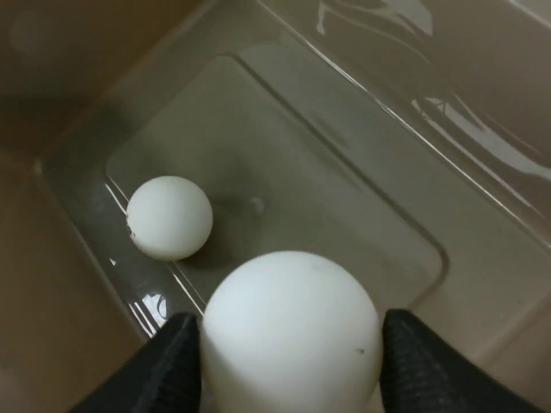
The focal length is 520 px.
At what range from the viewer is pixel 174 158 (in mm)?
283

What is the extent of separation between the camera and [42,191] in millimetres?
298

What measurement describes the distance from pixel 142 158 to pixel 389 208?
5.44 inches

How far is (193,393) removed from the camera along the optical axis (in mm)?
108

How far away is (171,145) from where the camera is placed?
286 mm

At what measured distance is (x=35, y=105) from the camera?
291 mm

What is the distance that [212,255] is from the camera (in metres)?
0.26

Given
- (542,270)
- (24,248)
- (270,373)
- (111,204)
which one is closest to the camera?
(270,373)

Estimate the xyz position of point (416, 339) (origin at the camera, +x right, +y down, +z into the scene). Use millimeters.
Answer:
(27, 25, 99)

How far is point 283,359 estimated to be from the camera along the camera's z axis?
0.10 metres

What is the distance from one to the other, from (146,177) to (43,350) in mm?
111

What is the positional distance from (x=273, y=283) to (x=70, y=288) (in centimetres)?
17.1

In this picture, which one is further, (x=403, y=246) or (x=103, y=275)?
(x=103, y=275)

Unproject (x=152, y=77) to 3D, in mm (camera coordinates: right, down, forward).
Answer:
(-72, -75, 305)

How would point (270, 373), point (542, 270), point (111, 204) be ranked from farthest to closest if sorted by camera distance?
1. point (111, 204)
2. point (542, 270)
3. point (270, 373)

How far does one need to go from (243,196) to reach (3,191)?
0.409ft

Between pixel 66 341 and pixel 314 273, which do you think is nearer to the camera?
pixel 314 273

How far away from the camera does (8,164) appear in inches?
11.60

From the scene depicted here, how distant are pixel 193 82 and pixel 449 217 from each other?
15.8 centimetres

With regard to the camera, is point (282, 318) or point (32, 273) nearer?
point (282, 318)

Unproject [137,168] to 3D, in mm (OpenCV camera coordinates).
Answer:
(-76, -21, 288)

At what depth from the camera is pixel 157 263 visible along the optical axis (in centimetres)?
26.5
